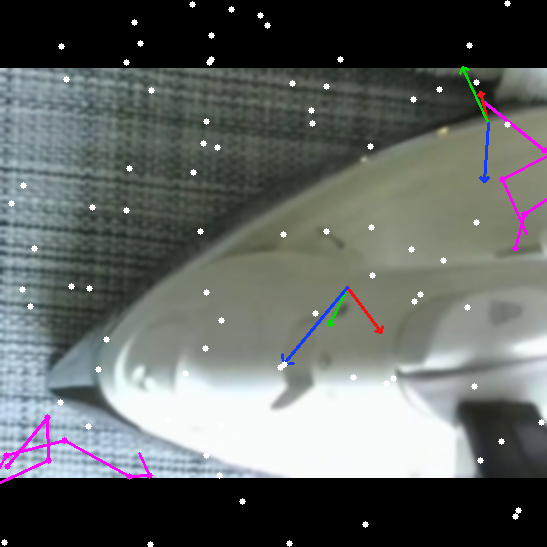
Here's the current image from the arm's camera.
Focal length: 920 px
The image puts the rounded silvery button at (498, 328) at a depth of 16 centimetres.
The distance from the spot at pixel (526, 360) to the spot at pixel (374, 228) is 8 centimetres.
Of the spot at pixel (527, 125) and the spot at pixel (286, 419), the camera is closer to the spot at pixel (286, 419).
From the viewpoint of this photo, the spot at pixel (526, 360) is 16 centimetres away.
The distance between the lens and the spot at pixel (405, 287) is 18 centimetres.
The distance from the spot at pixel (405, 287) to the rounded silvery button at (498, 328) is 2 centimetres.
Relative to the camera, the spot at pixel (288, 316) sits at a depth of 19 centimetres.
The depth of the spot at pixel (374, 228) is 23 centimetres.
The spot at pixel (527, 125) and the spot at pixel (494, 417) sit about 11 centimetres from each other.
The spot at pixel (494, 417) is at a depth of 16 centimetres.
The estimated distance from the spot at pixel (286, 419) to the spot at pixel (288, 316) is 2 centimetres.
